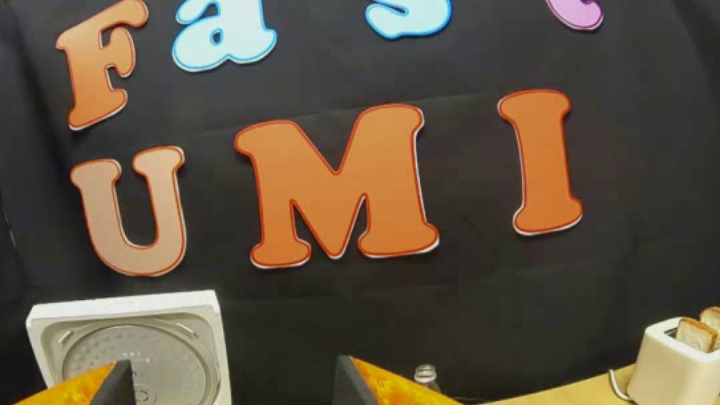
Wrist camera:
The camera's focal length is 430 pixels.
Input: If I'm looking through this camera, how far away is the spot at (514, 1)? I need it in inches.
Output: 29.5 in.
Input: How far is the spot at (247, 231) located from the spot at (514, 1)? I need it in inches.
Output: 30.1 in.
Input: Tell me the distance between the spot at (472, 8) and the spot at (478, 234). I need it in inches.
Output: 19.2 in.
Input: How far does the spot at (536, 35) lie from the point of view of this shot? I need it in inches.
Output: 29.1 in.
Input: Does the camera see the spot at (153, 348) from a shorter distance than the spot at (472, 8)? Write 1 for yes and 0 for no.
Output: 1
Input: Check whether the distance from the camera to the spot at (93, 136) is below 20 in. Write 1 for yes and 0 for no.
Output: 0
